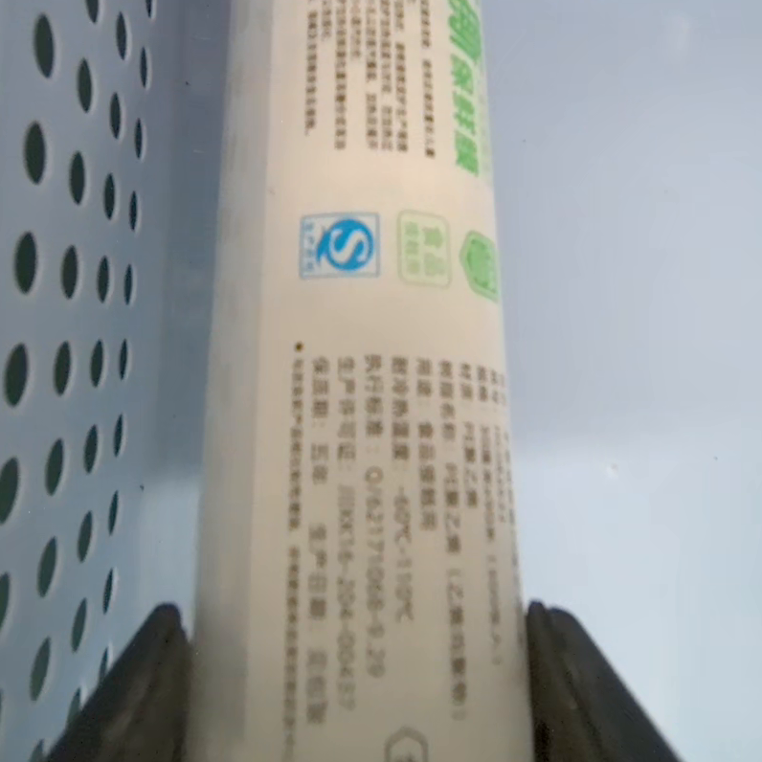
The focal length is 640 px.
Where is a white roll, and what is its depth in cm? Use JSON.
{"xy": [364, 722], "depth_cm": 7.2}
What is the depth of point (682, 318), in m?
0.161
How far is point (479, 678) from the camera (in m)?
0.077
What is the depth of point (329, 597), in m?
0.077
